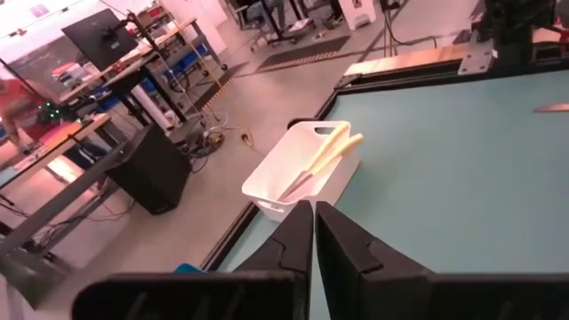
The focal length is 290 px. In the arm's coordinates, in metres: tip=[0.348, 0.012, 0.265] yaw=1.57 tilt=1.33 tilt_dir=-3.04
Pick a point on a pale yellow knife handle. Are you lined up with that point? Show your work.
Pale yellow knife handle: pixel (342, 128)
Spot straight below the gripper: below the image
Error right in the image ≈ 0.014 m
Error up in the image ≈ 0.366 m
Image right, in the arm's axes = (cos(yaw), sin(yaw)) = (cos(1.57), sin(1.57)) = (0.001, 1.000)
Image up, in the arm's axes = (-sin(yaw), cos(yaw)) = (-1.000, 0.001)
Move = error right × image right + error up × image up = 0.014 × (0.001, 1.000) + 0.366 × (-1.000, 0.001) = (-0.366, 0.014) m
Target = tip + move = (0.348, 0.012) + (-0.366, 0.014) = (-0.018, 0.026) m
Distance to move = √((-0.366)² + 0.014²) = 0.366 m
Lined up (within 0.02 m)? 0.366 ≥ 0.02, so no
